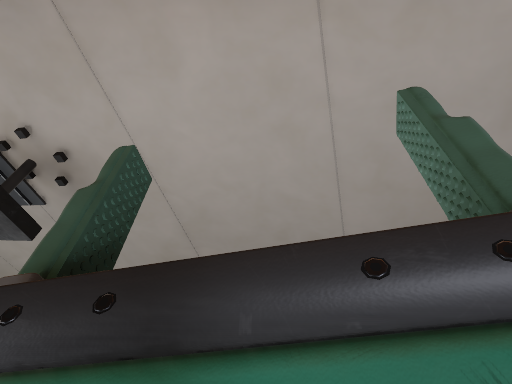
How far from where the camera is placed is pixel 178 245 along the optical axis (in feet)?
9.407

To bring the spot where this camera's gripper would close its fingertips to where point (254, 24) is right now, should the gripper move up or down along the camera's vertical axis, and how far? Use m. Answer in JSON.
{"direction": "up", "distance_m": 0.701}

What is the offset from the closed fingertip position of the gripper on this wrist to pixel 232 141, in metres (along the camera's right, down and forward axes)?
(-0.137, -0.265, 1.832)

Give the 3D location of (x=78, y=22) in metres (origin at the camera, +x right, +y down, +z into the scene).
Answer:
(-0.848, -0.810, 1.664)

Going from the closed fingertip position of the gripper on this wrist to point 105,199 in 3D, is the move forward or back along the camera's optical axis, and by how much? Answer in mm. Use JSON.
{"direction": "back", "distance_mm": 26}

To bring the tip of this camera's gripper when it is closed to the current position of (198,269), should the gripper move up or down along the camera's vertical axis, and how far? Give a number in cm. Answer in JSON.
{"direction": "down", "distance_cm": 3.8}

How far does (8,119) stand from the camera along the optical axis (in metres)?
2.230

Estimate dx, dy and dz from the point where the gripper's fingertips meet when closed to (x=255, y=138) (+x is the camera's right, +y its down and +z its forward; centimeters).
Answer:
(-0.6, -27.4, 178.4)

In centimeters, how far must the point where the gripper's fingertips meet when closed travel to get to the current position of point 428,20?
152.6

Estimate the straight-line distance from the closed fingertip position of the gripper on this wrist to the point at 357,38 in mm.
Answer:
1508

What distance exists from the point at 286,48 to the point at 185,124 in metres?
0.724

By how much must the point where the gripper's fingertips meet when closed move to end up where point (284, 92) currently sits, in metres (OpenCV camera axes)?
(0.136, -0.463, 1.551)

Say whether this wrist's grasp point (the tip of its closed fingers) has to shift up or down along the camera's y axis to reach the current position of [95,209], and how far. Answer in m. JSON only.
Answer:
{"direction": "down", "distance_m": 0.029}

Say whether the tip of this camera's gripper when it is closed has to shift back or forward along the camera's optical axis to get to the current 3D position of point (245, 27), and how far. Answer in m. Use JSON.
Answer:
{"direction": "forward", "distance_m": 1.370}

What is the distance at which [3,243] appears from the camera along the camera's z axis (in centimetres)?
350.3

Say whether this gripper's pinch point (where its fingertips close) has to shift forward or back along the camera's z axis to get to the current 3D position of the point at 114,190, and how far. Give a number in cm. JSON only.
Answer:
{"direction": "back", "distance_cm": 2.0}

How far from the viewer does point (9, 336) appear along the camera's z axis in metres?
0.065

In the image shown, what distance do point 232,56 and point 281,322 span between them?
1706mm

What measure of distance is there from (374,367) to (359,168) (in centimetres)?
197.5

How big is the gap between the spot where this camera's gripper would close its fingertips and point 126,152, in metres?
0.059
